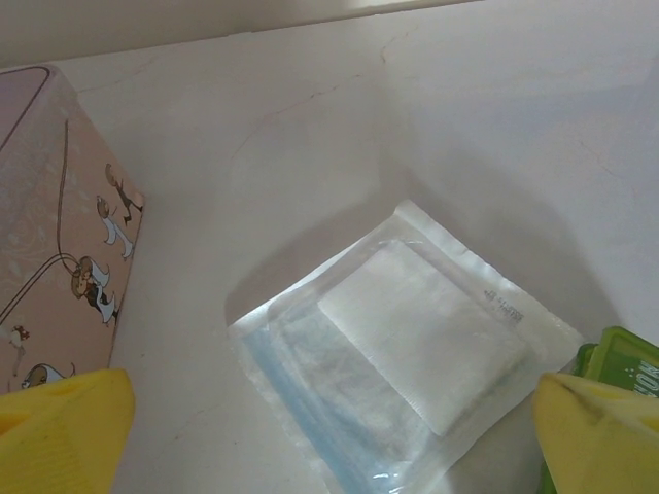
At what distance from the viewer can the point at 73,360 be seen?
161 millimetres

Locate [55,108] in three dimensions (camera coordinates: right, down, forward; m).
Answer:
(-0.118, -0.060, 0.173)

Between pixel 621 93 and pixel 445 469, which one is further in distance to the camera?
pixel 621 93

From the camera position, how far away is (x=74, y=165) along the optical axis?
180mm

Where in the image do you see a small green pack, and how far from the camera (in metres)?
(621, 358), 0.126 metres

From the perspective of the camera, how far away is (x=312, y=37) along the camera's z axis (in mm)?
352

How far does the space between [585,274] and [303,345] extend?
123 millimetres

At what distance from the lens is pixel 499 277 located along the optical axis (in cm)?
16.9

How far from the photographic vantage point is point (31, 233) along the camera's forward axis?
14.8 cm

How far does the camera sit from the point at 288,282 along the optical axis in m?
0.193

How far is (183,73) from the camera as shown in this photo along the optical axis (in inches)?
13.70

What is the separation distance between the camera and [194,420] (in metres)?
0.159

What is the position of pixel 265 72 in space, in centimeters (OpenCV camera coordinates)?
(-5.0, -14.1, 32.6)

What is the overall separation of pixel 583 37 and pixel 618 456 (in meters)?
0.316

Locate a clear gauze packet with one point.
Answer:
[401, 360]

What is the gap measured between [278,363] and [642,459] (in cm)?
12.5

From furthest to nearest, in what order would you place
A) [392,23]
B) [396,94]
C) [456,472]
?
1. [392,23]
2. [396,94]
3. [456,472]

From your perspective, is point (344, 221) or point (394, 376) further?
point (344, 221)

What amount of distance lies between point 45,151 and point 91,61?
0.301m
